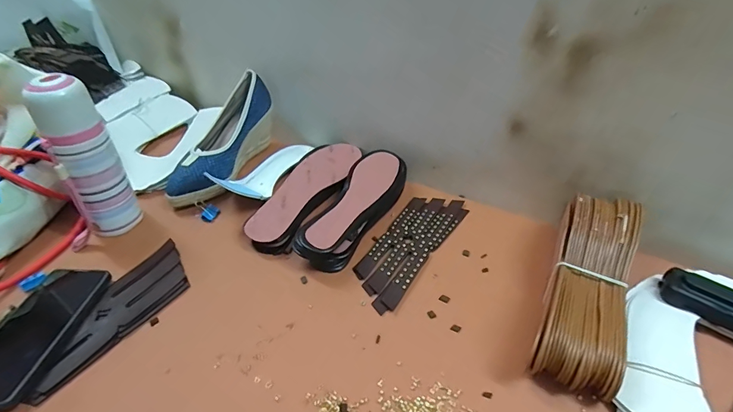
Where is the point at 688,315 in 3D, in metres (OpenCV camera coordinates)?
(0.358, 0.122, 0.445)

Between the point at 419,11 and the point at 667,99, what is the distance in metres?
0.312

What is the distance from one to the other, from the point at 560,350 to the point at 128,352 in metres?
0.434

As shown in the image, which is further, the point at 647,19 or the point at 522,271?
the point at 522,271

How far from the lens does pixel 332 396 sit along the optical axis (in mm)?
389

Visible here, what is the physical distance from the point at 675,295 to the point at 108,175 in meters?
0.686

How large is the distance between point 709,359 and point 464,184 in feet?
1.149

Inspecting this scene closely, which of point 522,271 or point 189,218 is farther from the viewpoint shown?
point 189,218

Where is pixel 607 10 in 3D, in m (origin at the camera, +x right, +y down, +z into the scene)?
(0.252, -0.205, 0.420)

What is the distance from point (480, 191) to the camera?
2.038 ft

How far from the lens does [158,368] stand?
40.1cm

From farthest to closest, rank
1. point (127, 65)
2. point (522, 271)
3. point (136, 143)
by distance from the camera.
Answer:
point (127, 65)
point (136, 143)
point (522, 271)

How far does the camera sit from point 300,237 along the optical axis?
0.488m

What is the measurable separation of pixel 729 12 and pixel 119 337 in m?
0.689

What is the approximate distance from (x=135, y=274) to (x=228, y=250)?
0.358 feet

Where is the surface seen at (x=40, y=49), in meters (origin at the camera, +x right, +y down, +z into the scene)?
(-0.593, -0.285, 0.730)

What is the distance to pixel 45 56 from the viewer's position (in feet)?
2.312

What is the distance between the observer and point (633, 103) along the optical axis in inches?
17.89

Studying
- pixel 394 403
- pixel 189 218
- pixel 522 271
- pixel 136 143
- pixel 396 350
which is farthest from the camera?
pixel 136 143

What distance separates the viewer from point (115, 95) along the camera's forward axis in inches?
29.09

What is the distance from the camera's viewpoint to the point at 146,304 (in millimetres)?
458

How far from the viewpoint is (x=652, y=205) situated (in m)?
0.501
